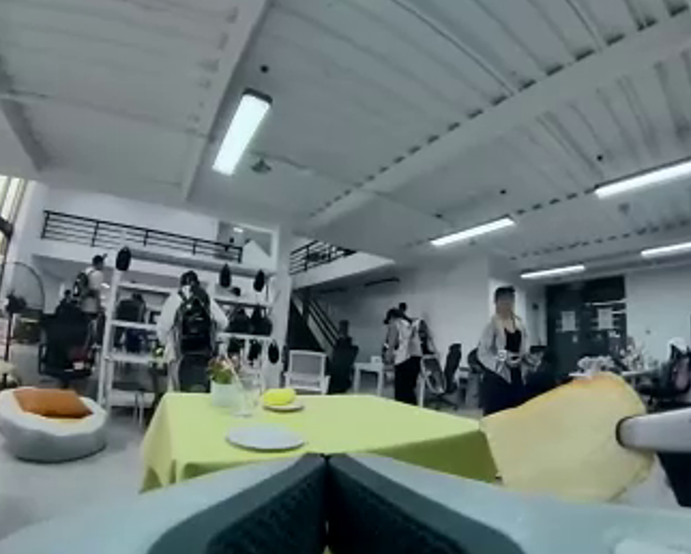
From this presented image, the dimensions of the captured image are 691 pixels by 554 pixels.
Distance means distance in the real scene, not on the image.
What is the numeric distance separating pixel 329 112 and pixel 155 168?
228.9 cm

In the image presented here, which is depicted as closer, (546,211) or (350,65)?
(350,65)

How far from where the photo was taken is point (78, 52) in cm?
172.2

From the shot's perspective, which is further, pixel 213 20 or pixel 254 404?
pixel 213 20

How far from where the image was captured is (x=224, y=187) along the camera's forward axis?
3.983m

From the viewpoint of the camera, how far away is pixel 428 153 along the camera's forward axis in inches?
119.19

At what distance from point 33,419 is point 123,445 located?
0.841m

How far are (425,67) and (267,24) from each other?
44.37 inches

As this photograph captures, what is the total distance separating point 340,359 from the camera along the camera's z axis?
4363 mm

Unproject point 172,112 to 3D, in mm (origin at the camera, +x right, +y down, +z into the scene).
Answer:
(-1537, -1514, 2557)

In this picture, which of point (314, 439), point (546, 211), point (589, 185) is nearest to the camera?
point (314, 439)

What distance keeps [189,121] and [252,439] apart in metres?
3.043

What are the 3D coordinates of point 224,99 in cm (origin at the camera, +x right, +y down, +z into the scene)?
(-99.8, -150.7, 245.5)

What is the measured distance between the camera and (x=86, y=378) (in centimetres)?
296.4

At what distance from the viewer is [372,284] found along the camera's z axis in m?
6.146

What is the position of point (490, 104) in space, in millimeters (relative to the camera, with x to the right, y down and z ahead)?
(1181, -1409, 2389)

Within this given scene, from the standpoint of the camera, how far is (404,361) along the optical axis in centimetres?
354.4

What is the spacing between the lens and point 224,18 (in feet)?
5.565

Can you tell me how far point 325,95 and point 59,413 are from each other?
3237 millimetres

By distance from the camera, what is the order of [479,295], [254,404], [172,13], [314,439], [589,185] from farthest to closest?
[479,295], [589,185], [172,13], [254,404], [314,439]

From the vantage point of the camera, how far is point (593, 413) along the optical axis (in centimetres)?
21.1

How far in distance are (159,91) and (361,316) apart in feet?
15.687

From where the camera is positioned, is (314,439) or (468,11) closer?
(314,439)
